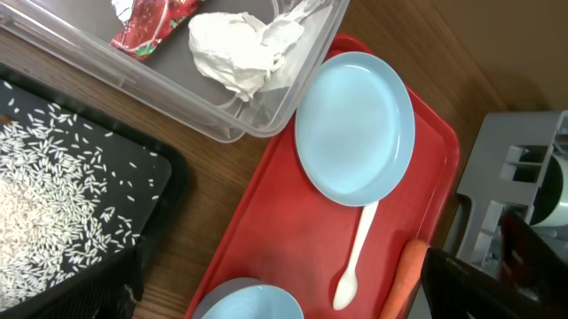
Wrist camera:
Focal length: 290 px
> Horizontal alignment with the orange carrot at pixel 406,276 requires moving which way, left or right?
Right.
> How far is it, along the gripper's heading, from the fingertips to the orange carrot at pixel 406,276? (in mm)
215 millimetres.
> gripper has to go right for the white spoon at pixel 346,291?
Yes.
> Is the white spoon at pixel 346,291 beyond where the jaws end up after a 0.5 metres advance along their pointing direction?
No.
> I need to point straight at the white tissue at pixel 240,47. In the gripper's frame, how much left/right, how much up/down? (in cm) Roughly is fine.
Left 4 centimetres / up 5 centimetres.
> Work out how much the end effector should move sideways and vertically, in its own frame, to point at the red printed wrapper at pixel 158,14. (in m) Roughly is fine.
Left 0.11 metres / up 0.08 metres.
